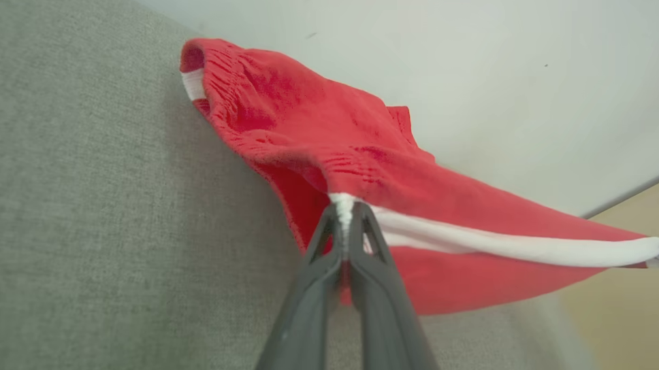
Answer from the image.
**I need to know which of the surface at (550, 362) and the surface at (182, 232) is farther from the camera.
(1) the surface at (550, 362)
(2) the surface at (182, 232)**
(1) the surface at (550, 362)

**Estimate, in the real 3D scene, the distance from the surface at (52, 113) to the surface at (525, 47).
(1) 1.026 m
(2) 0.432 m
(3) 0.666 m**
(3) 0.666 m

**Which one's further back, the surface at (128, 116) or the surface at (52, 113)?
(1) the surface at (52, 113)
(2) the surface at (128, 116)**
(2) the surface at (128, 116)

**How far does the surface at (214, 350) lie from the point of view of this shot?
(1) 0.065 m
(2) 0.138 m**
(2) 0.138 m

